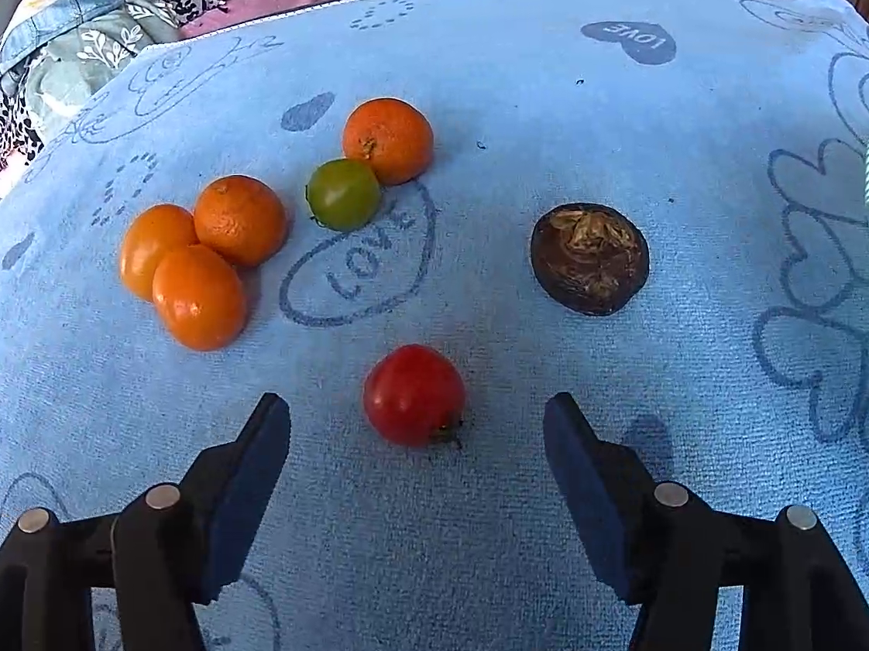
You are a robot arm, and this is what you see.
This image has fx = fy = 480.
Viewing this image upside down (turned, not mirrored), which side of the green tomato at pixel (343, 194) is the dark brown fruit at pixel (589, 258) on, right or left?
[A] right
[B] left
[B]

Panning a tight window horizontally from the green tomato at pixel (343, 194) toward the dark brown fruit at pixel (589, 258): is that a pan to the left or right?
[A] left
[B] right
[B]

